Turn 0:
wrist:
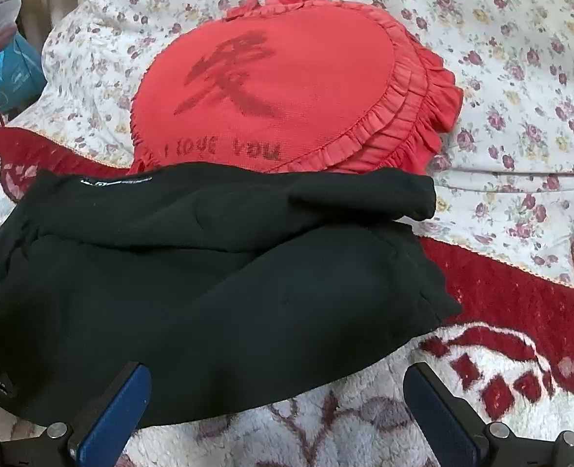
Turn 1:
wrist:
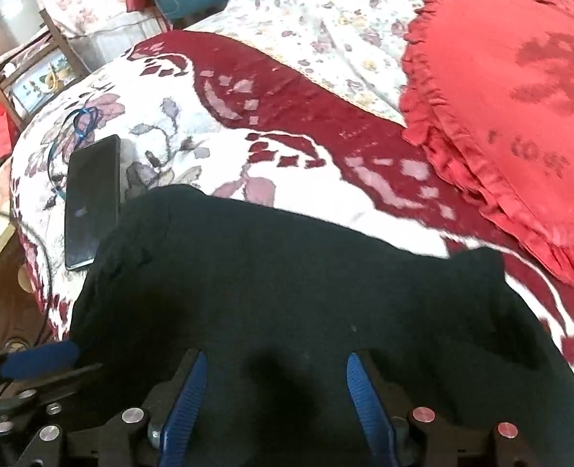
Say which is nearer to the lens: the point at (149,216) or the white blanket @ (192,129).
The point at (149,216).
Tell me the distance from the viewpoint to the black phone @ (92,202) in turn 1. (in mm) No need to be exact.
285mm or so.
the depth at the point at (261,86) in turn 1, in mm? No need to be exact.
Roughly 373mm.
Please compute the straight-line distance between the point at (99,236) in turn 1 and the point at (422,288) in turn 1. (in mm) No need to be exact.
approx 297mm
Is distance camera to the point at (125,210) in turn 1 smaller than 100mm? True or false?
false
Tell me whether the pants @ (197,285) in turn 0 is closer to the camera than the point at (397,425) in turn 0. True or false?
false
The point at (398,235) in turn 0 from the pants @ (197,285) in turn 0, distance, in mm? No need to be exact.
About 162mm, straight-line.
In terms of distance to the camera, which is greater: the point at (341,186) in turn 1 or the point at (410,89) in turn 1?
The point at (410,89) in turn 1 lies farther out.
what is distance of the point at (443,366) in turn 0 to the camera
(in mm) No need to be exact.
159mm.
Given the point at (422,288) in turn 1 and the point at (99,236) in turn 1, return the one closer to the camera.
The point at (422,288) in turn 1 is closest.
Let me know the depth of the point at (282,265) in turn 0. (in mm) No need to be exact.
Maybe 200mm.
